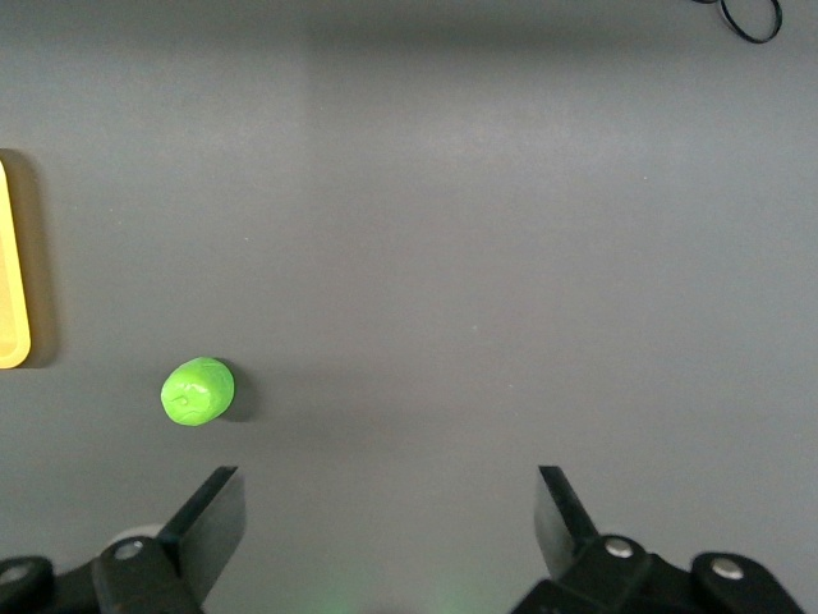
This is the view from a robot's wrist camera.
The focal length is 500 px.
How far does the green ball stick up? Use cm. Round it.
The green ball stands 7 centimeters high.

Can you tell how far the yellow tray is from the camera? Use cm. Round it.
The depth of the yellow tray is 61 centimeters.

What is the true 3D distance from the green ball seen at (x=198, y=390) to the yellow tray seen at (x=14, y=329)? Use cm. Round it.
A straight line from the green ball seen at (x=198, y=390) to the yellow tray seen at (x=14, y=329) would be 27 centimeters long.

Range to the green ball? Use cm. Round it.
The green ball has a depth from the camera of 56 centimeters.

